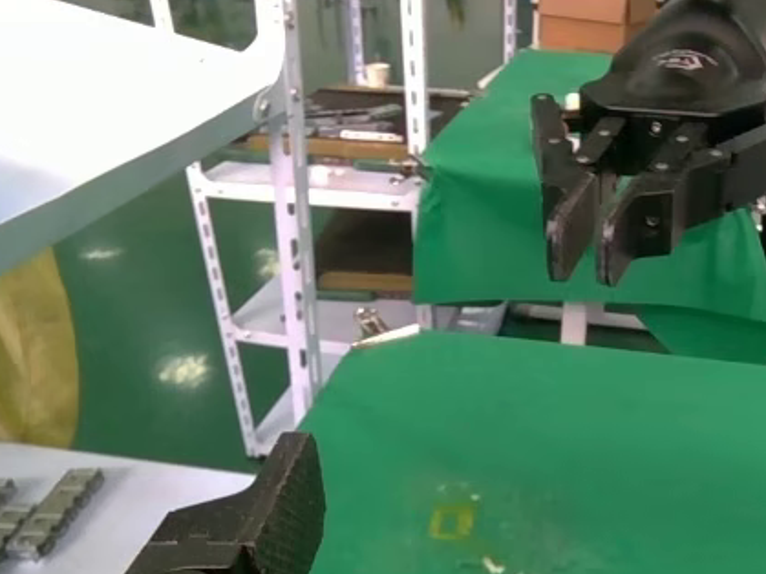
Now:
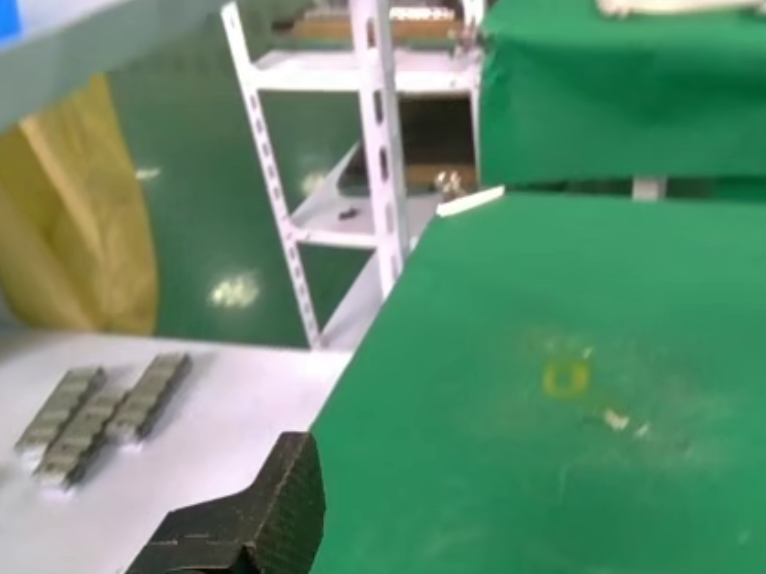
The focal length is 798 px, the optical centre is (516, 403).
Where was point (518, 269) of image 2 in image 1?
[422, 407]
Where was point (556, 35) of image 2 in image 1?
[490, 171]
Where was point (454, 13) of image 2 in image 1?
[401, 138]
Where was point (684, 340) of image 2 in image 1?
[568, 487]
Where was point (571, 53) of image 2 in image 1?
[503, 188]
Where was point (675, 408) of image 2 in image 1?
[550, 556]
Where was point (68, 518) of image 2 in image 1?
out of view
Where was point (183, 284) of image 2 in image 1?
[122, 371]
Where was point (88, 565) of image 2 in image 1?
out of view
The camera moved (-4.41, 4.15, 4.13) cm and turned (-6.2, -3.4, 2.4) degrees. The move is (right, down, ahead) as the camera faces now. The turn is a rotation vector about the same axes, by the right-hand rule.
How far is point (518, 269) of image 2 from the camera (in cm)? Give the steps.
In image 1: (422, 407)
Lens distortion: small
With the camera's turn undone = (422, 407) rotated by (6.2, 3.4, -2.4) degrees = (468, 324)
Disparity in y = 324 - 269 = 55 px
Pixels from centre = 324 - 403 = -79 px
Depth = (focal length · move down - pixels from centre · move ahead) / disparity = (798 · 4.15 - (-79) · 4.13) / 55 = (3311.7 - (-326.27)) / 55 = 3637.97 / 55 = 66.1 cm
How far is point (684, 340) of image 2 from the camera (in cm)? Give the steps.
In image 1: (568, 487)
Lens distortion: small
With the camera's turn undone = (568, 487) rotated by (6.2, 3.4, -2.4) degrees = (617, 397)
Disparity in x = 617 - 684 = -67 px
Pixels from centre = 617 - 516 = 101 px
Depth = (focal length · move right - pixels from centre · move ahead) / disparity = (798 · (-4.41) - 101 · 4.13) / (-67) = (-3519.18 - 417.13) / (-67) = -3936.31 / (-67) = 58.8 cm
